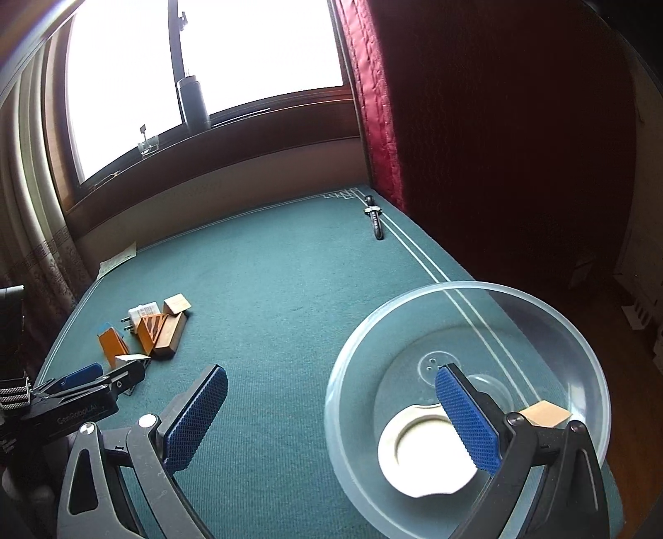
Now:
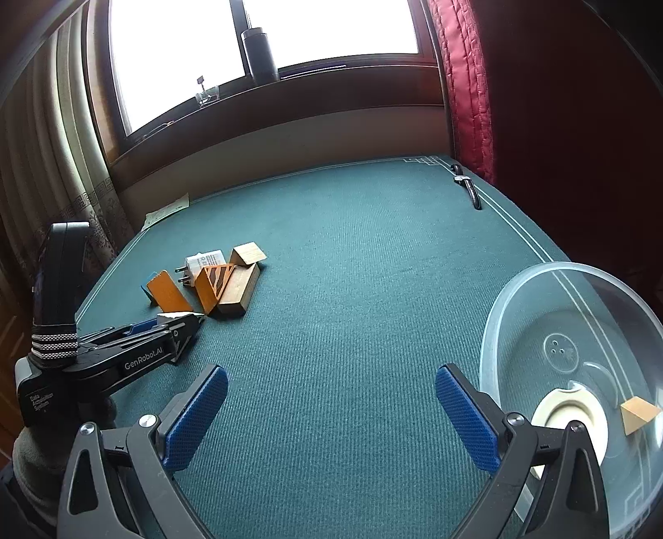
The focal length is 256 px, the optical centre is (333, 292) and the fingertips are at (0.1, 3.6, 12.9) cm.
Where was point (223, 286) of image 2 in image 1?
[158, 333]
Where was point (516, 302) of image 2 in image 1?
[386, 326]
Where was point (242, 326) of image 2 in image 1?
[172, 365]
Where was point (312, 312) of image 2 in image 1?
[221, 350]
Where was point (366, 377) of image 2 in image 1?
[256, 400]
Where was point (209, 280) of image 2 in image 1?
[147, 328]
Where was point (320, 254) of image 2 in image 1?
[232, 300]
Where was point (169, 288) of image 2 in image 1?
[117, 336]
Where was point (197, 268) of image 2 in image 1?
[138, 318]
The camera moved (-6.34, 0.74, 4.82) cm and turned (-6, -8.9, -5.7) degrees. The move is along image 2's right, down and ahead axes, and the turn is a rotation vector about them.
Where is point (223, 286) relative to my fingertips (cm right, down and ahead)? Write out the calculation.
Same point in image 1: (158, 333)
Lens distortion: too large to triangulate
Depth ≈ 23.4 cm
Right of the camera ≈ -10.7 cm
Down from the camera ≈ -0.5 cm
Offset = (right, down, depth) - fingertips = (-10.7, -0.5, 23.4) - (0.1, 3.6, 12.9) = (-10.8, -4.1, 10.5) cm
If I closed now, would that point be between the fingertips? no
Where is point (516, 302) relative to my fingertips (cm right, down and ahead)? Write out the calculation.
Same point in image 1: (386, 326)
Lens distortion: too large to triangulate
Depth ≈ 14.8 cm
Right of the camera ≈ 13.1 cm
Down from the camera ≈ 0.7 cm
Offset = (right, down, depth) - fingertips = (13.1, 0.7, 14.8) - (0.1, 3.6, 12.9) = (13.0, -2.9, 1.9) cm
If I closed now, would that point be between the fingertips? no
